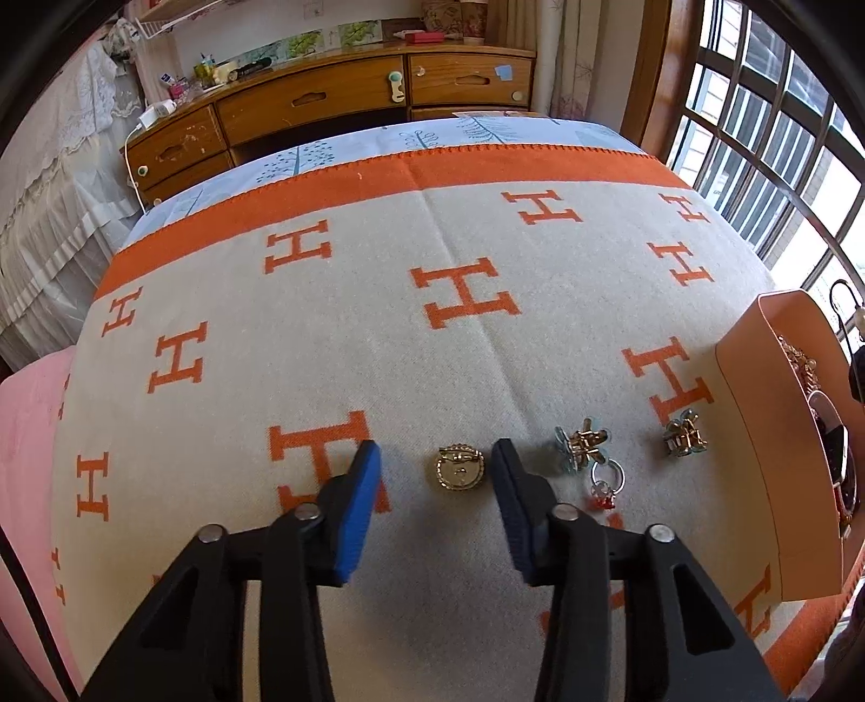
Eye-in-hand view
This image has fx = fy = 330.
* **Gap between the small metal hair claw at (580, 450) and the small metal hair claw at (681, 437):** 3 centimeters
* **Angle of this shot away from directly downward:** 33 degrees
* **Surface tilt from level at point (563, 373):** 0 degrees
